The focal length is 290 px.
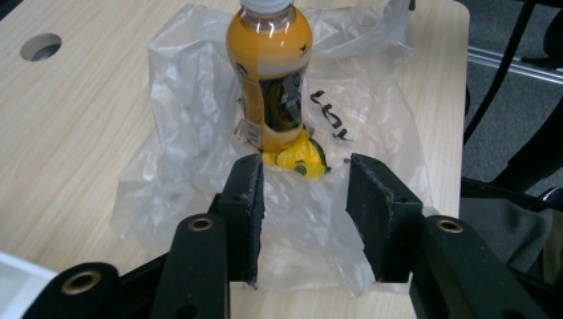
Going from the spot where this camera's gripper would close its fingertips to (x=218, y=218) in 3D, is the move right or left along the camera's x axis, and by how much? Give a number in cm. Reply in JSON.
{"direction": "left", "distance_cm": 2.5}

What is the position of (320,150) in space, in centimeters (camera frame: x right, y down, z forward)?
(3.9, -0.9, 28.9)

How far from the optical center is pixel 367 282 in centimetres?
22.8

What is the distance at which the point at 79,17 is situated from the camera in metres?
0.388

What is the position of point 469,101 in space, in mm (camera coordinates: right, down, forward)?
(714, -221, 1088)

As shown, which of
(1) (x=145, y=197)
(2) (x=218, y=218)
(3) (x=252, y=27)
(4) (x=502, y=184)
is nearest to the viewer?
(2) (x=218, y=218)

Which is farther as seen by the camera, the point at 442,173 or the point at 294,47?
the point at 442,173

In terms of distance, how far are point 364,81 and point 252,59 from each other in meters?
0.186

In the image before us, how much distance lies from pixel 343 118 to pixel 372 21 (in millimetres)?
128

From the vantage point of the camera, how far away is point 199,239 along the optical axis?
6.4cm

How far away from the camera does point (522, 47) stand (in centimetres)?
121.4

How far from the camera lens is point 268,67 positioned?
18.7 cm

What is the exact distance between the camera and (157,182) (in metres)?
0.218

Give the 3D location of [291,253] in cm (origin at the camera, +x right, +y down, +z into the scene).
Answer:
(0.9, 8.1, 25.1)

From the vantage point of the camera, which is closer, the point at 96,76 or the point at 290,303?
the point at 290,303

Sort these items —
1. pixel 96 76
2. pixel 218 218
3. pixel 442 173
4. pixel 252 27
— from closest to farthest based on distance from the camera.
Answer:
pixel 218 218 → pixel 252 27 → pixel 442 173 → pixel 96 76

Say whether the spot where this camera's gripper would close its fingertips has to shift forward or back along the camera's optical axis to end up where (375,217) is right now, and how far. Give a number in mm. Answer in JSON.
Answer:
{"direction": "back", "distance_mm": 31}

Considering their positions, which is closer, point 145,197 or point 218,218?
point 218,218

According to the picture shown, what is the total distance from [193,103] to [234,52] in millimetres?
58

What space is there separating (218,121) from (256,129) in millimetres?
52

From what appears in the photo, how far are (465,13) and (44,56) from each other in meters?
0.554

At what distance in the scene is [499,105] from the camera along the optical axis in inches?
42.66

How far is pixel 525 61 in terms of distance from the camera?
46.04 inches

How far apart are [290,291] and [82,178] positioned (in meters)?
0.227

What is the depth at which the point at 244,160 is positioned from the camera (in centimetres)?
10.5

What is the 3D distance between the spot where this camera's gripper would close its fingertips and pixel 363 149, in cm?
19.6

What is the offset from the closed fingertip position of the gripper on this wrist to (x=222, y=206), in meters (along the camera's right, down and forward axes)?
(-0.025, 0.005, -0.040)
